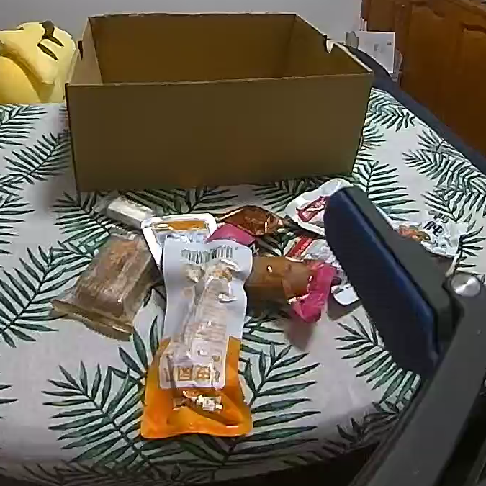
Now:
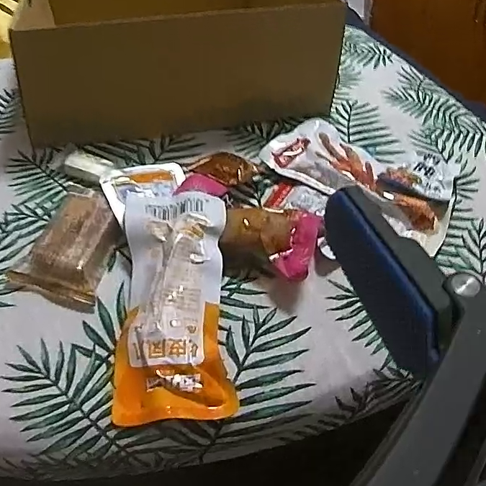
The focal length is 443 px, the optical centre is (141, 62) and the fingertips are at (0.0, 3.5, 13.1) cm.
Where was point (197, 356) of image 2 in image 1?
[219, 382]
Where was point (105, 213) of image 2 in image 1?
[145, 254]
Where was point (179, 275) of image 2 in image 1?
[209, 312]
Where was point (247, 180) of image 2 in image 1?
[272, 232]
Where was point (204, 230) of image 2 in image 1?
[233, 273]
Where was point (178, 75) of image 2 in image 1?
[216, 135]
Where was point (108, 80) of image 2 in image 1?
[153, 135]
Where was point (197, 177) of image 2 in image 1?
[228, 227]
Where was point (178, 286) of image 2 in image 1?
[207, 321]
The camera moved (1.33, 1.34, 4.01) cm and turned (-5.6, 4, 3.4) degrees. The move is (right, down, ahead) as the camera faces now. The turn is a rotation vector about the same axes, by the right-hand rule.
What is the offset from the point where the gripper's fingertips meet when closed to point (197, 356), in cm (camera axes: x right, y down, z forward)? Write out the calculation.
Same point in image 1: (219, 382)
Lens distortion: too large to triangulate
Depth ≈ 20.1 cm
Right of the camera ≈ 3.0 cm
Down from the camera ≈ 16.0 cm
From the fingertips = (right, down, depth) − fingertips = (3.0, 16.0, 20.1) − (0.0, 3.5, 13.1) = (3.0, 12.5, 7.0) cm
Would closing now pinch that exact spot? no
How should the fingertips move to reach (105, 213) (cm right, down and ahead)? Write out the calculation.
Same point in image 1: (145, 254)
Lens distortion: too large to triangulate
Depth ≈ 30.3 cm
Right of the camera ≈ -2.6 cm
Down from the camera ≈ 10.8 cm
From the fingertips = (right, down, depth) − fingertips = (-2.6, 10.8, 30.3) − (0.0, 3.5, 13.1) = (-2.6, 7.3, 17.2) cm
Would closing now pinch that exact spot? no
